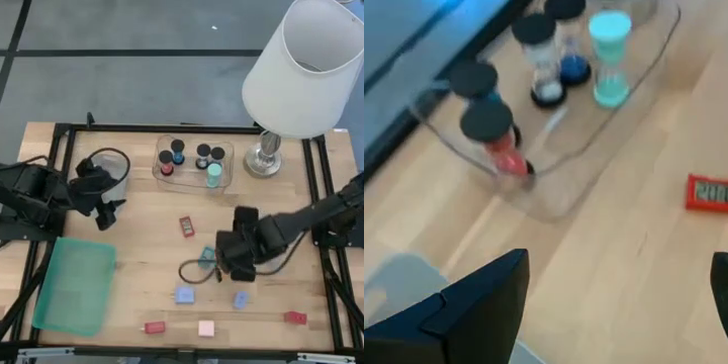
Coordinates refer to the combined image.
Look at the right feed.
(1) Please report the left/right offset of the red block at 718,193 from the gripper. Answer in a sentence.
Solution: I'd say 125 mm to the right.
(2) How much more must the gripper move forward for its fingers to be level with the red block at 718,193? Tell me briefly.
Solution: Around 251 mm to go.
